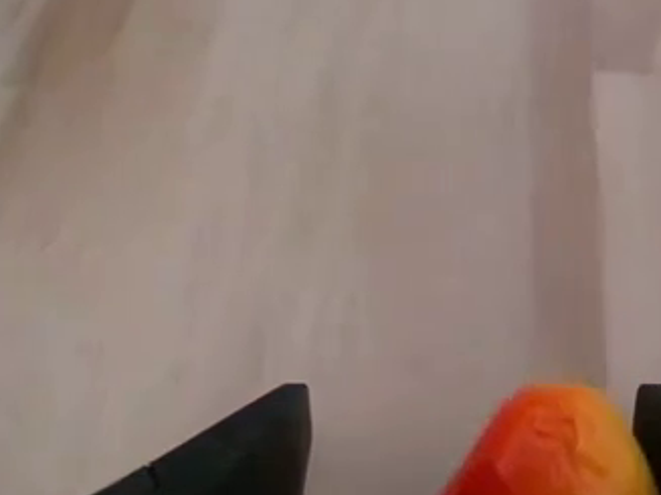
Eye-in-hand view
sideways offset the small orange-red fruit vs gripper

0.3 inches to the right

